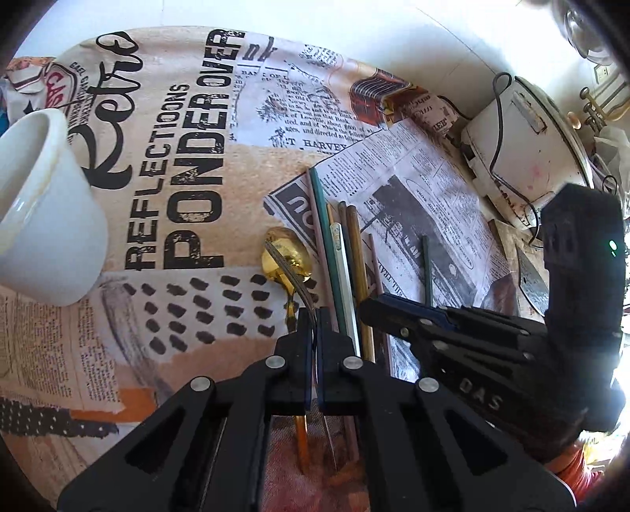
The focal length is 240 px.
point (472, 401) z-depth = 0.075 m.
point (148, 138) depth estimate = 0.155 m.
closest between point (453, 386) and point (234, 299) = Point (453, 386).
camera depth of point (341, 452) = 0.127 m.
